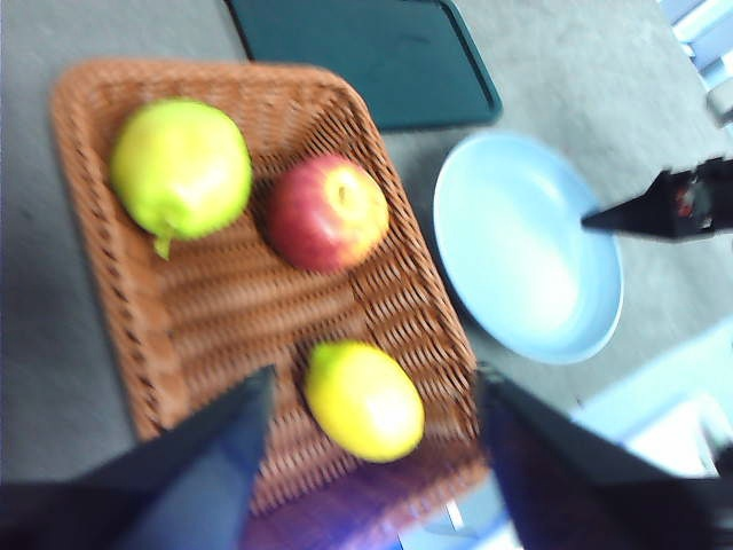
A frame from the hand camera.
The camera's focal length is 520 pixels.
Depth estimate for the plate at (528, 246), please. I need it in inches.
Approximately 19.8 inches.
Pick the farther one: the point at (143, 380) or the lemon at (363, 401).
The lemon at (363, 401).
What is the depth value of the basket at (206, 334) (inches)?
Approximately 12.3 inches.
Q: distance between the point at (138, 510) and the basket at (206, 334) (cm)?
Approximately 24.3 centimeters.
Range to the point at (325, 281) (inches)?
Approximately 14.3 inches.
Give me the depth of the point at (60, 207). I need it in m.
Approximately 0.310 meters.
